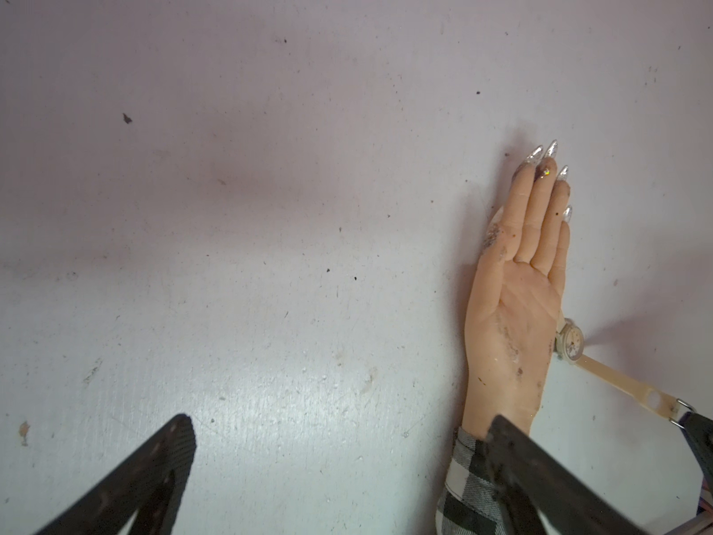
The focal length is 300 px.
Straight-line distance, the point at (328, 488) to the point at (218, 326) (meters)? Format: JSON
=> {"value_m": 0.129}
Find the depth of the point at (218, 326). [meters] Format: JSON
=> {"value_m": 0.156}
Now find how far the point at (354, 513) is from the point at (346, 27). [meters] Format: JSON
=> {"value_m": 0.292}
Please tell me whether the point at (346, 27) or the point at (354, 513) is farther from the camera. Format: JSON
=> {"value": "point at (354, 513)"}
